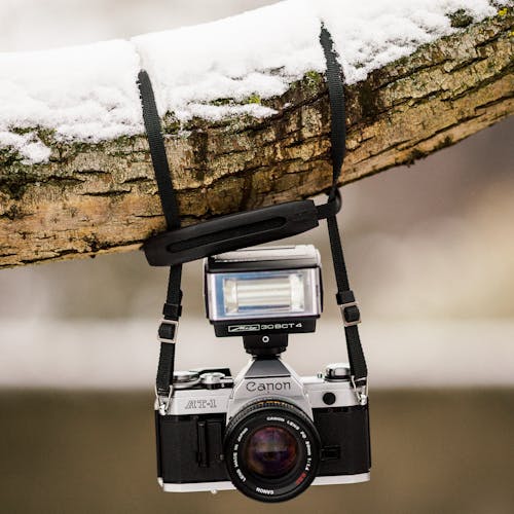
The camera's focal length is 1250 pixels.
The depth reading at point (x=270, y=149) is 73.7 centimetres.
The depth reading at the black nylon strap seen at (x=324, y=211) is 78.0 centimetres.
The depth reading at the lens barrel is 82.9 centimetres.
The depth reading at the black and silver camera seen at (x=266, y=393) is 83.1 centimetres.
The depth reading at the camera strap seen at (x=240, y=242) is 75.6 centimetres.
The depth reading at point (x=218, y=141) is 73.0 centimetres.
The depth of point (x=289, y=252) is 81.6 centimetres.
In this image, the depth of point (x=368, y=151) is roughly 76.1 centimetres.
